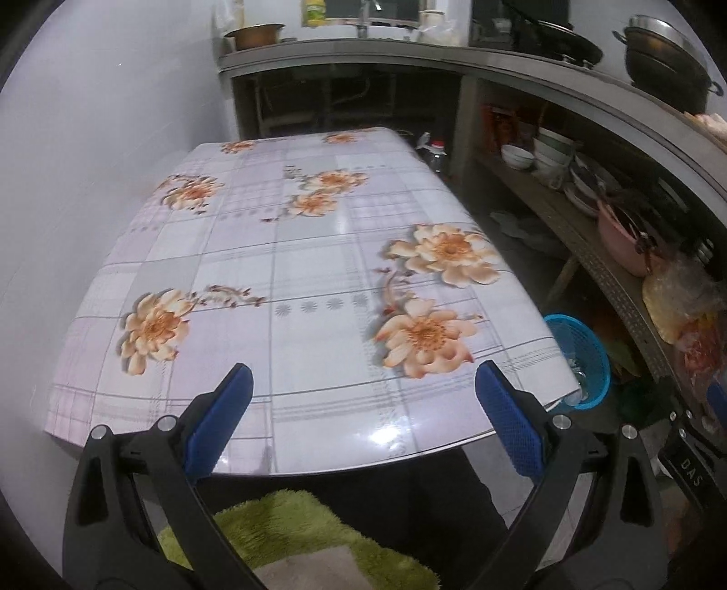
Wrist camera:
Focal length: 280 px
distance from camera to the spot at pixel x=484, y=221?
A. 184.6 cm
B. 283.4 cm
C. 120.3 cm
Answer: C.
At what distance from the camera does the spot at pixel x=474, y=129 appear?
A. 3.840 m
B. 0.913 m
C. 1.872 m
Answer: B.
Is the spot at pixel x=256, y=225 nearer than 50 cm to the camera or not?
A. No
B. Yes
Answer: B.
